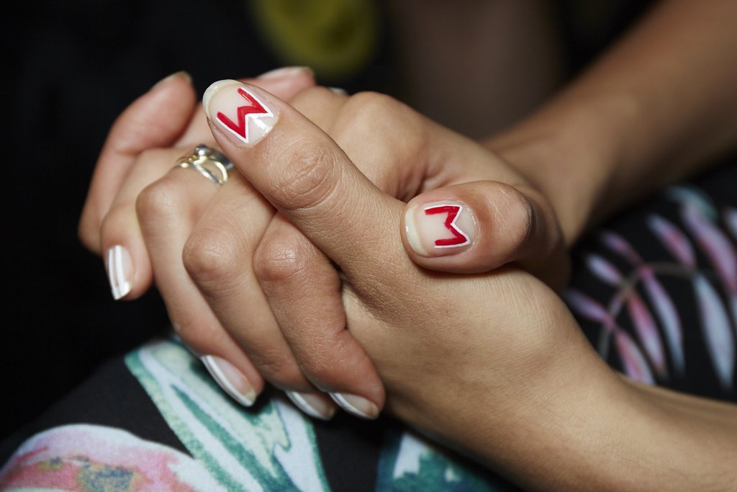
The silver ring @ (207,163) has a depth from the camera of 25.8 cm.
